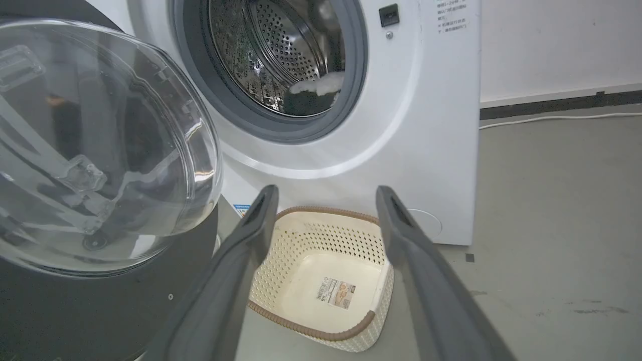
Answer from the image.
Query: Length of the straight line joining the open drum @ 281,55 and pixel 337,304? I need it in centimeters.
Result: 69.1 cm
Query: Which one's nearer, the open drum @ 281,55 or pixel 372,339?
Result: pixel 372,339
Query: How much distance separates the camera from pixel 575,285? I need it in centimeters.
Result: 41.5 cm
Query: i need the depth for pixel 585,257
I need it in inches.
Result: 17.3 in
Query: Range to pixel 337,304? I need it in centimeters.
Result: 53.8 cm
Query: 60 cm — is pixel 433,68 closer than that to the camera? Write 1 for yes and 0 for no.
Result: 1
